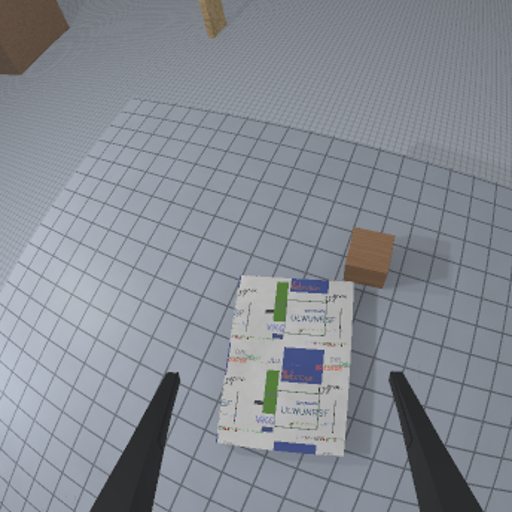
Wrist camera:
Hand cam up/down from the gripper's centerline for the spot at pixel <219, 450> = down
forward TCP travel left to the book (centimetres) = 18.8
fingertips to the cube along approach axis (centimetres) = 25.2
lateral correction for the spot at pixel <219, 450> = left
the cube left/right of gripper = right
